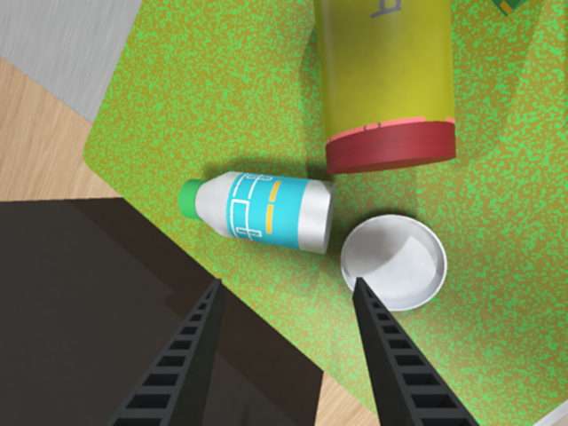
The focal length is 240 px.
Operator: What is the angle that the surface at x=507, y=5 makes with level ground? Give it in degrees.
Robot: Approximately 90°
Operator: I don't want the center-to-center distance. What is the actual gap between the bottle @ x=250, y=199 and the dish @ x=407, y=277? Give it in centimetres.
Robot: Approximately 1 cm
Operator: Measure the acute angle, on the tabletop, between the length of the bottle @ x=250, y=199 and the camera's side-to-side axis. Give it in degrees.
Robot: Approximately 6°
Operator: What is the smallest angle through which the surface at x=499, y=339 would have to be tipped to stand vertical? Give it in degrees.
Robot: Approximately 90°
